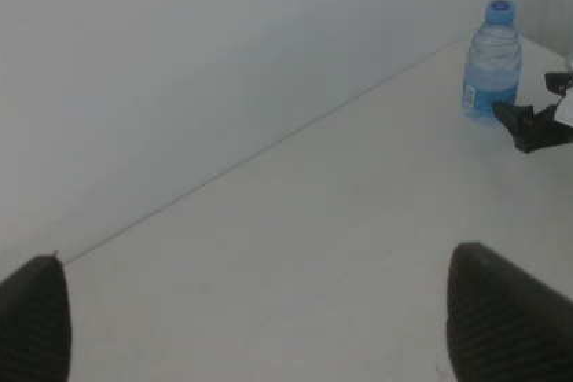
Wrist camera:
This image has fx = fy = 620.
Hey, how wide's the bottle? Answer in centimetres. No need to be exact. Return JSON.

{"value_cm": 6}

